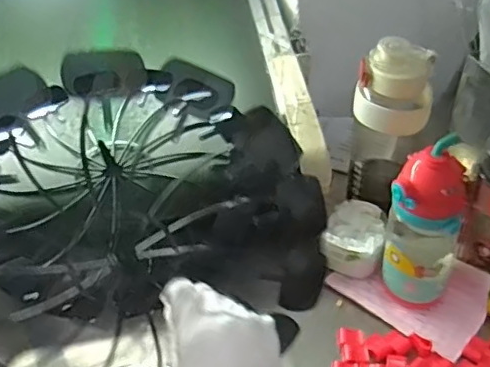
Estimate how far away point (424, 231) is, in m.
0.593
